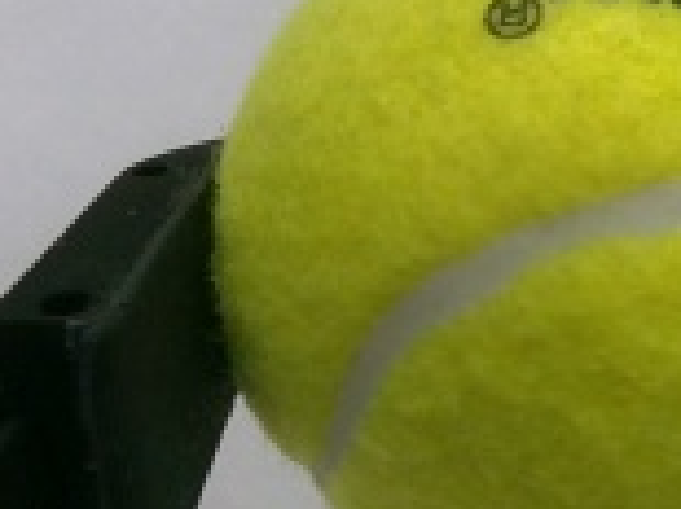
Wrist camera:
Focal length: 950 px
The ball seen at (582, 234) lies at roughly 0.07 m from the camera.
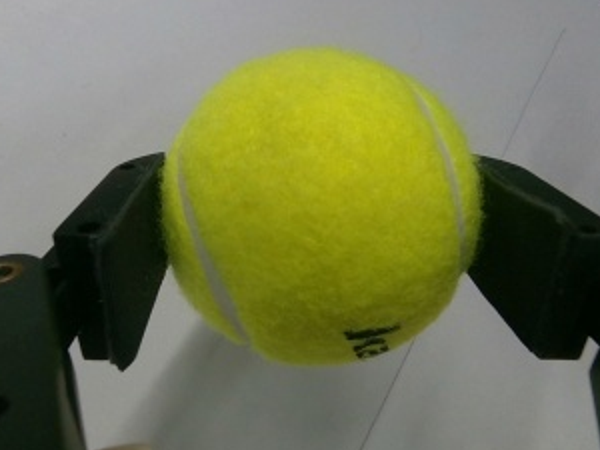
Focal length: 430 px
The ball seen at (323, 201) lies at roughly 0.07 m from the camera.
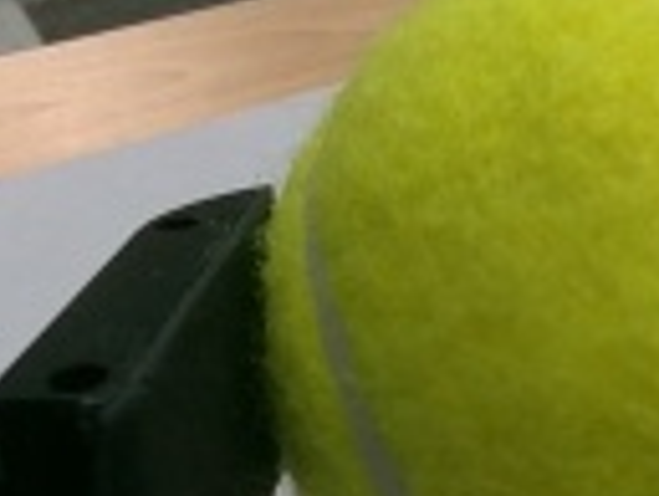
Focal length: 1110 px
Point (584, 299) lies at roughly 0.07 m from the camera.
